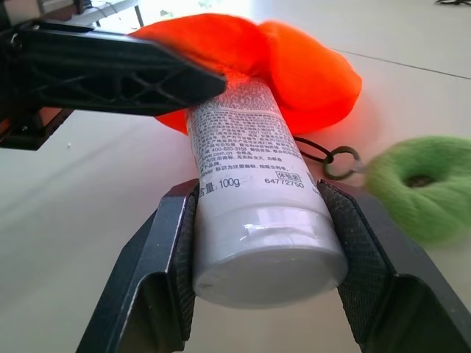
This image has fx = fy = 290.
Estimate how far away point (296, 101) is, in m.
0.149
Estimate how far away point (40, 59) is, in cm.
9.3
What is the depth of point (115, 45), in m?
0.095
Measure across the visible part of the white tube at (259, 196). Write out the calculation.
Real size ≈ 3.8 cm
Endpoints: (196, 220), (312, 177)
Size in the image = √((312 - 196)² + (220 - 177)²) = 124 px
